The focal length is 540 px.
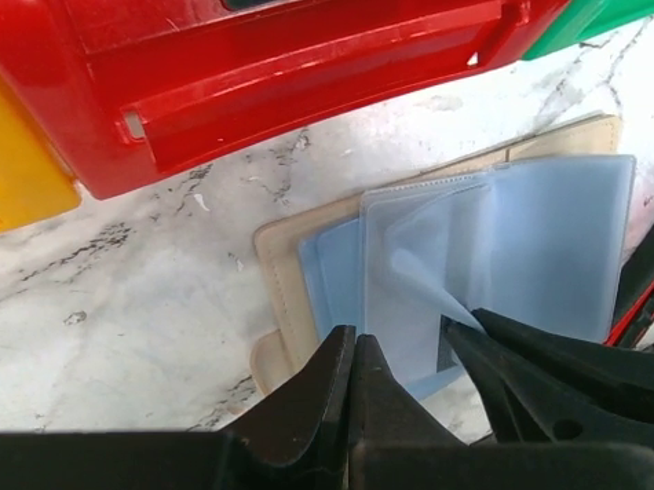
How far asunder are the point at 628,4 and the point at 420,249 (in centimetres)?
10.5

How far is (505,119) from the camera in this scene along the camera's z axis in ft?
0.66

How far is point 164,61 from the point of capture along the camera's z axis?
12.4 centimetres

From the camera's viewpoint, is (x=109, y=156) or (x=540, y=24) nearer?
(x=109, y=156)

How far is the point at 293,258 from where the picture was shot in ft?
0.62

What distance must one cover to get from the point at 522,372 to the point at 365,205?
0.08 metres

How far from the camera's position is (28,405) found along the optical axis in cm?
17.2

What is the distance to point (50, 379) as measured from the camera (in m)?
0.17

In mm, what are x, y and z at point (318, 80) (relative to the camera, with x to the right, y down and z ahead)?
(-2, -37, 125)

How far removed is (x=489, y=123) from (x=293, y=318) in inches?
4.05

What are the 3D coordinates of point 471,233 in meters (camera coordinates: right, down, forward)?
(0.059, -0.005, 0.217)

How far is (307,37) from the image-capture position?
0.12m

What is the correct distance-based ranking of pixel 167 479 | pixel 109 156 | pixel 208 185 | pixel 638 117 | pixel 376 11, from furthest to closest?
pixel 638 117
pixel 208 185
pixel 376 11
pixel 109 156
pixel 167 479

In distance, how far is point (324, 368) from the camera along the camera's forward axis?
0.11 meters

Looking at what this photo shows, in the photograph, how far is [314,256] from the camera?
0.19m

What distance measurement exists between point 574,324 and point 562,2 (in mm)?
168

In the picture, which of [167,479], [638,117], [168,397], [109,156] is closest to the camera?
[167,479]

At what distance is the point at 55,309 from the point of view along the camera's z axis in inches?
6.44

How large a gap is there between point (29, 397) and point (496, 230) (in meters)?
0.18

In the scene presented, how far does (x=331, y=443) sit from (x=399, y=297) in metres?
0.14

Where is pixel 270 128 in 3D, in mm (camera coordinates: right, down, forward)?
(-13, -27, 131)

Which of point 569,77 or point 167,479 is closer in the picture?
point 167,479

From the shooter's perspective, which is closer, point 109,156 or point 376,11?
point 109,156
